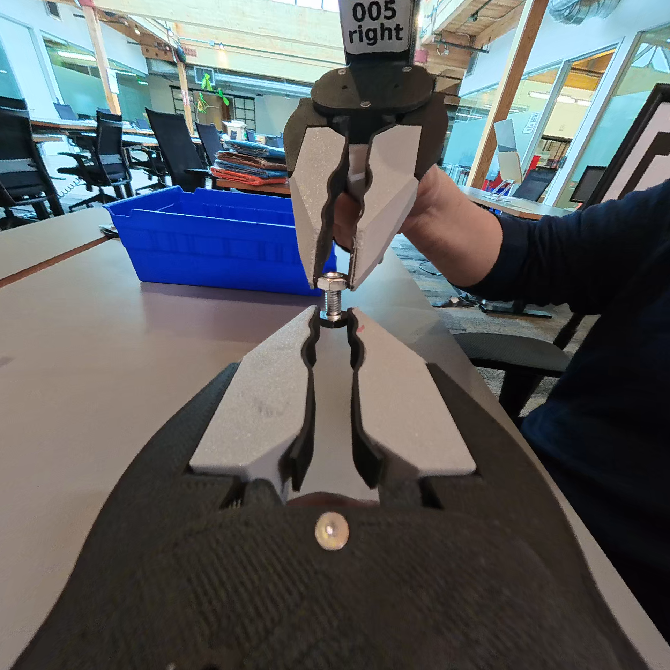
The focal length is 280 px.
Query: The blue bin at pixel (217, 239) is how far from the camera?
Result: 36.6 cm or so.
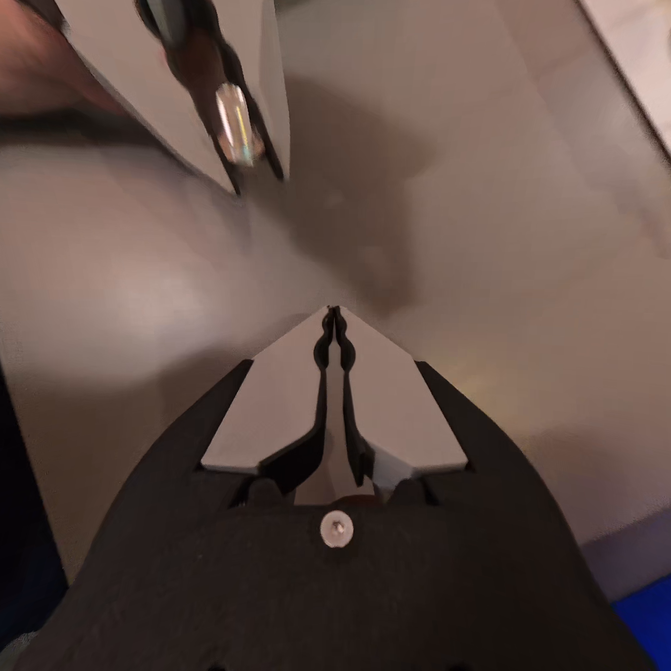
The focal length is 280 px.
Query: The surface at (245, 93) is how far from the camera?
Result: 9.3 cm or so.
